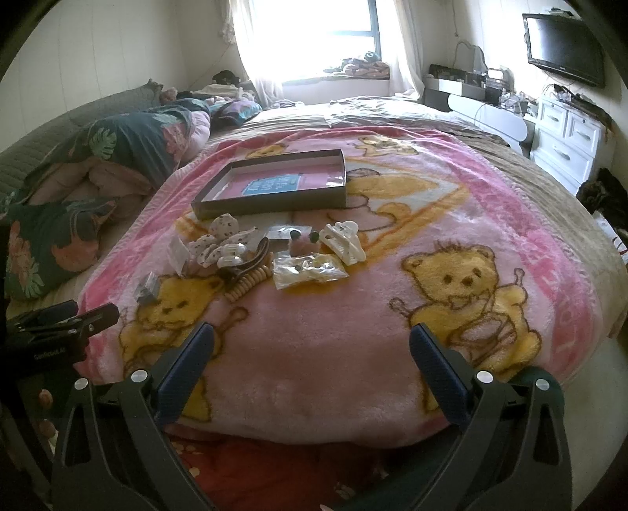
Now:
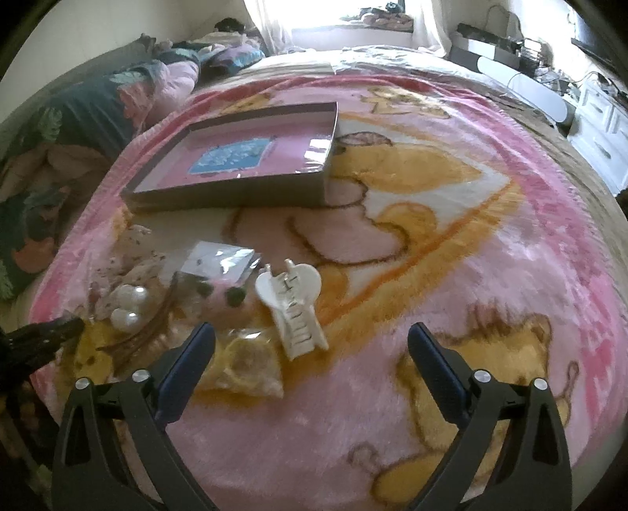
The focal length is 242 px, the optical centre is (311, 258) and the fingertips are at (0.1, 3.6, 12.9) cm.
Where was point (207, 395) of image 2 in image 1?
[304, 286]
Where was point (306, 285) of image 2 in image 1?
[352, 229]
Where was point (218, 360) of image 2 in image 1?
[309, 266]
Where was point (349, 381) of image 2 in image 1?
[379, 272]
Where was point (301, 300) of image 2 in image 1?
[351, 233]
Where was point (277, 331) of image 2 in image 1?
[337, 255]
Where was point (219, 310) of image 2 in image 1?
[306, 244]
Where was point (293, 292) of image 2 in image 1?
[346, 231]
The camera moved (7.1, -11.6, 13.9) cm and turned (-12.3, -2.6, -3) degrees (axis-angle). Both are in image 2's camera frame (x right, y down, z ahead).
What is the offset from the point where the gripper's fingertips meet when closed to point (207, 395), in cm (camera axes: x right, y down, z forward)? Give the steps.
In image 1: (304, 286)
Lens distortion: too large to triangulate
Depth ≈ 13.5 cm
Right of the camera ≈ -7.1 cm
Down from the camera ≈ 9.4 cm
Offset = (right, down, depth) - fingertips = (-7.1, 9.4, 13.5) - (0.1, 3.6, 12.9) = (-7.2, 5.8, 0.6) cm
If I closed now, would that point be between the fingertips? no
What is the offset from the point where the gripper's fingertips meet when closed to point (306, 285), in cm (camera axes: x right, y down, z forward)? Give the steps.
In image 1: (352, 229)
Lens distortion: small
With the camera's turn undone = (352, 229) rotated by (12.3, 2.6, 3) degrees = (369, 176)
Disparity in y = 176 - 285 = -109 px
Pixels from centre = 176 - 258 = -82 px
Depth = (focal length × move down - pixels from centre × move ahead) / disparity = (242 × (-11.6) - (-82) × 13.9) / (-109) = (-2807.2 - (-1139.8)) / (-109) = -1667.4 / (-109) = 15.3 cm
Right of the camera = (x - centre x) × depth / focal length = (306 - 311) × 15.3 / 242 = -0.3 cm
Down from the camera = (y - centre y) × depth / focal length = (285 - 258) × 15.3 / 242 = 1.7 cm
Offset = (right, down, depth) - fingertips = (-0.3, 1.7, 15.3) - (0.1, 3.6, 12.9) = (-0.4, -1.9, 2.4) cm
If I closed now, would that point be between the fingertips? no
